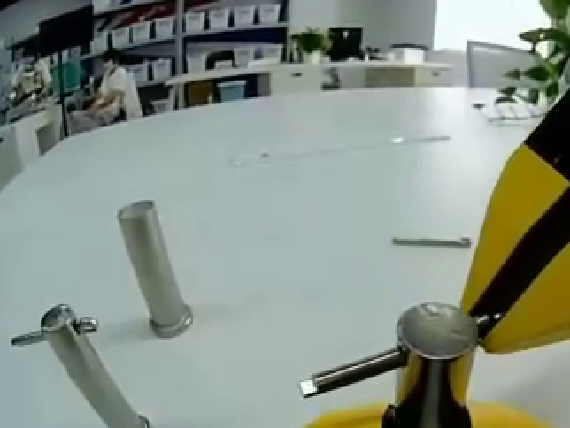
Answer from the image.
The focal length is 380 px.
[request] Is the camera closer to the loose cotter pin near (432, 241) than to the point at (128, 342)? Return a boolean.
[reply] False
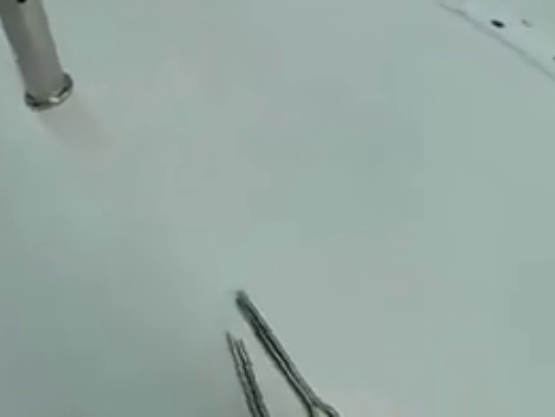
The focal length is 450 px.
[request] Is the camera closer to the point at (279, 88) than to the point at (547, 390)? Return a boolean.
[reply] False
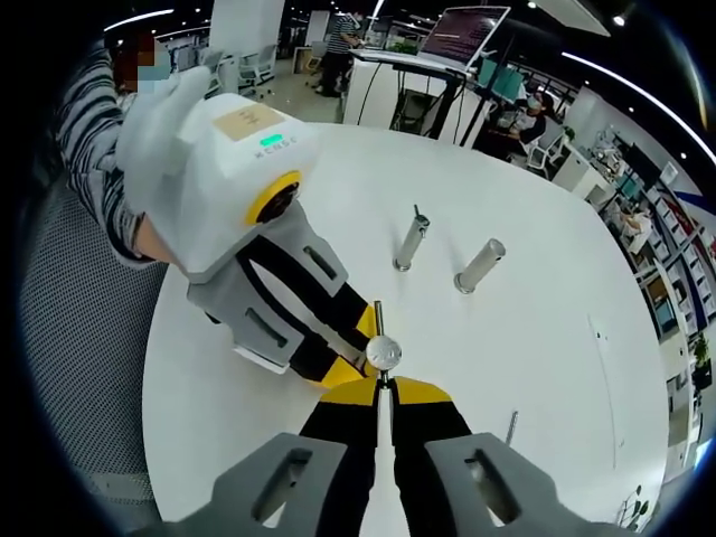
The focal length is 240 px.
[request] Is the camera closer to the point at (412, 321) than to the point at (348, 385)? Return a boolean.
[reply] False
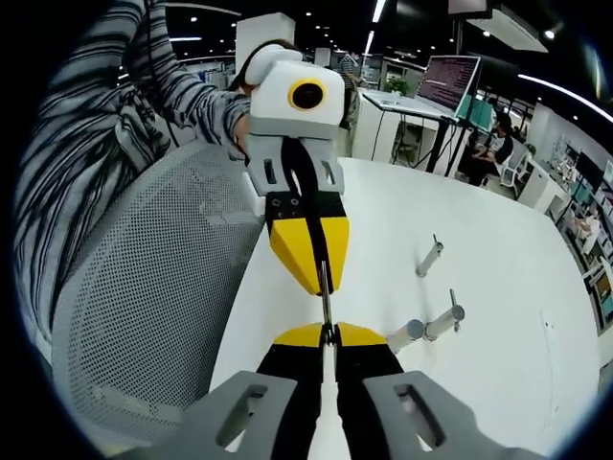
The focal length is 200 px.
[request] Is the camera closer to the point at (482, 252) than to the point at (221, 267)? Return a boolean.
[reply] False
